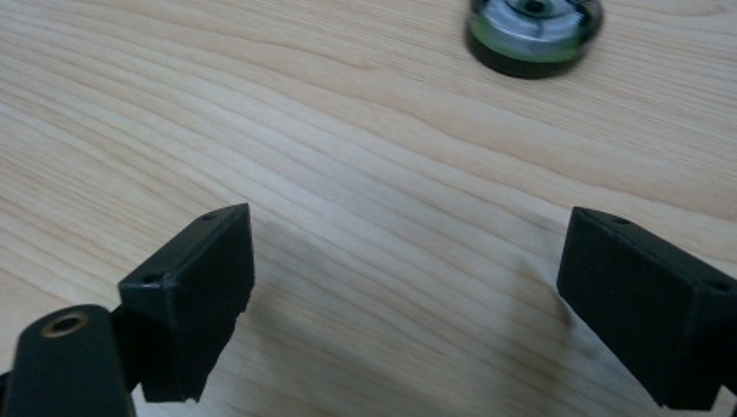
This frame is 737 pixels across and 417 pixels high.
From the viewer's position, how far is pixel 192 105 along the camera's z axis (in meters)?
0.14

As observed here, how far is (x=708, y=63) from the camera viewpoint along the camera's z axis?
14.3cm

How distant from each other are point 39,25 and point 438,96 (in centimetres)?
17.6

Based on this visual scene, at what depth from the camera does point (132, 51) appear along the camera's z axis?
15.4 cm

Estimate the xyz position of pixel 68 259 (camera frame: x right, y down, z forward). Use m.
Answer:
(-0.088, 0.015, 0.111)

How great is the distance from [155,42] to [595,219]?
0.17 metres

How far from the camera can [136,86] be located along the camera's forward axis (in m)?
0.14

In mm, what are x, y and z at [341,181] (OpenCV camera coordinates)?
(-8, -8, 121)

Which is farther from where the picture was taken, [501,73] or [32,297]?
[501,73]

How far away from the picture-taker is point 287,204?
0.12 metres

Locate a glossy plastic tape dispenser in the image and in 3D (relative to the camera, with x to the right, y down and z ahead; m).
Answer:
(532,30), at (0.059, -0.063, 0.134)

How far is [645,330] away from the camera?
68 mm

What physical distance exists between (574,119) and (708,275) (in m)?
0.08

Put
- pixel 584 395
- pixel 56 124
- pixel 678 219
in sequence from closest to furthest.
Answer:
pixel 584 395 < pixel 678 219 < pixel 56 124

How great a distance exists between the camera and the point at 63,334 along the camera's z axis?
5.4cm

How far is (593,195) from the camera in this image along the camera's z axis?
11.7cm

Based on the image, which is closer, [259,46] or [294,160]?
[294,160]
